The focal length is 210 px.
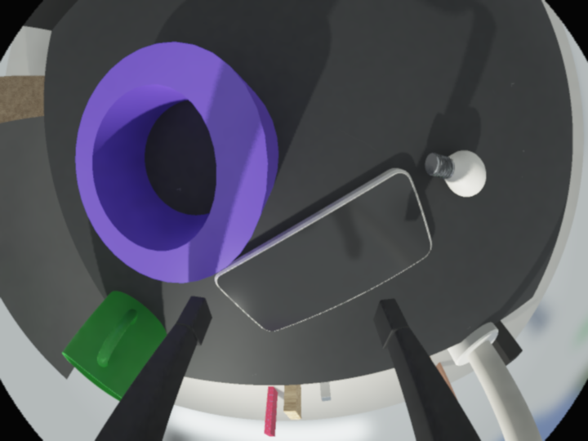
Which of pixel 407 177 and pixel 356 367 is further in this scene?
pixel 356 367

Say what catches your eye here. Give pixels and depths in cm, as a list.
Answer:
- phone [331, 254]: 13.0 cm
- bulb [458, 171]: 9.2 cm
- mug [126, 350]: 12.0 cm

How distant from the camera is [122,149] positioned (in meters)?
0.088

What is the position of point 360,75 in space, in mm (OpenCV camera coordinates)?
(39, -84, 96)

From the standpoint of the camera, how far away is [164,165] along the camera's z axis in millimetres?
116

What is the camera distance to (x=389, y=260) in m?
0.132

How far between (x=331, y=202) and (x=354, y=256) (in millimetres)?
38

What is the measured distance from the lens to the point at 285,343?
0.180 m

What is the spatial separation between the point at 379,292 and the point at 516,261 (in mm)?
212

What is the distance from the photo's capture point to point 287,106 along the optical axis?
104 mm

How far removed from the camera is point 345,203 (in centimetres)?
11.7

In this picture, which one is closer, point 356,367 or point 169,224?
point 169,224

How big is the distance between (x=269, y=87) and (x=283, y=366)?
26.4cm

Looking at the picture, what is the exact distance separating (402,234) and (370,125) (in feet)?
0.238

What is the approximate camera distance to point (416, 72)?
0.300ft

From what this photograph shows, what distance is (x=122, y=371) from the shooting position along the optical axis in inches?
4.07

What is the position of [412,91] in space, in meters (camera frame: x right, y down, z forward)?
(0.073, -0.080, 0.097)

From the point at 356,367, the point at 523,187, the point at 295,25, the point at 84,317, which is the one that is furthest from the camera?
the point at 84,317
